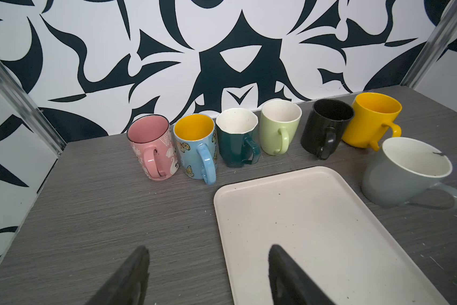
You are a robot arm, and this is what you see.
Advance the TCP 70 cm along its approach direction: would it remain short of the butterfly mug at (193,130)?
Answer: No
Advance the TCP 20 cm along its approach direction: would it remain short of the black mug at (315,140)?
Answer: Yes
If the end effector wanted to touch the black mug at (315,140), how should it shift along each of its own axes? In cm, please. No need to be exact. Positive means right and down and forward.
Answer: 25, 7, 32
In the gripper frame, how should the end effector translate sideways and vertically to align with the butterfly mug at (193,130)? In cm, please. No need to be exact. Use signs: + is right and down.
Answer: -2, 5
